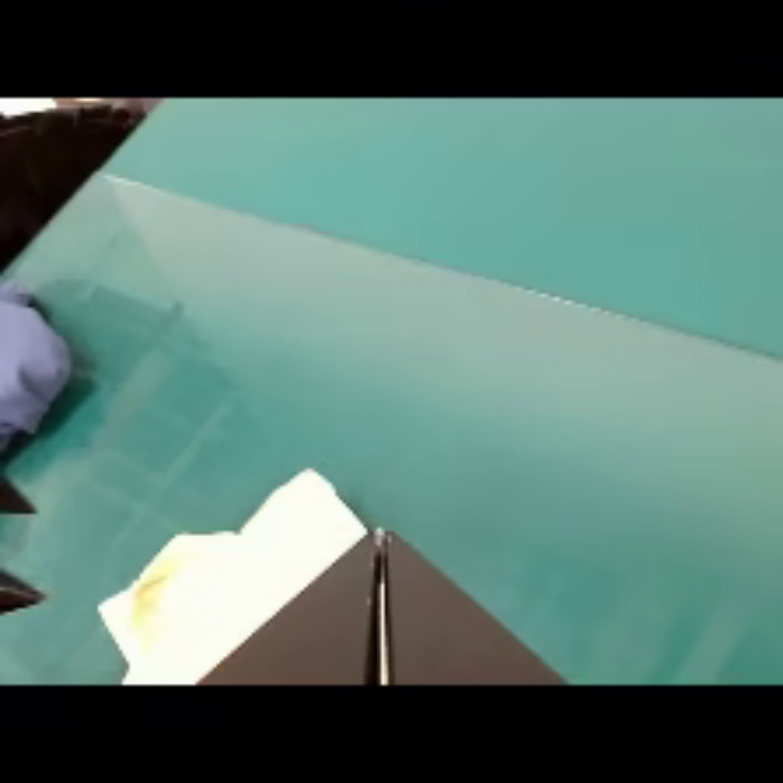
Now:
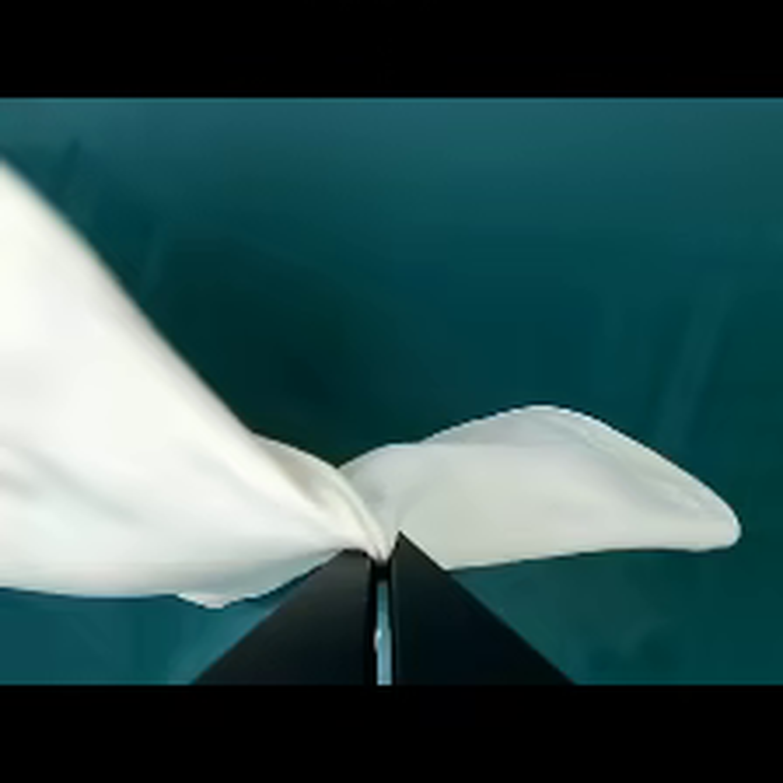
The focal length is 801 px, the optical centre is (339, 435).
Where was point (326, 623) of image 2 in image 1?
on the gripper
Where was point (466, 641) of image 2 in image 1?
on the gripper
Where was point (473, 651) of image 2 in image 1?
on the gripper
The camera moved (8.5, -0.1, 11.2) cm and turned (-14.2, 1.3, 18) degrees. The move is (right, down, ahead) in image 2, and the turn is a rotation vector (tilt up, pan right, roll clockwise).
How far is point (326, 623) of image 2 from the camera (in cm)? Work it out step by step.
Same point in image 1: it moves with the camera, so can't triangulate
Depth by eye ~ 12.1 cm
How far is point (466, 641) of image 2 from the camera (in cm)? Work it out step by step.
Same point in image 1: it moves with the camera, so can't triangulate
Depth by eye ~ 11.4 cm
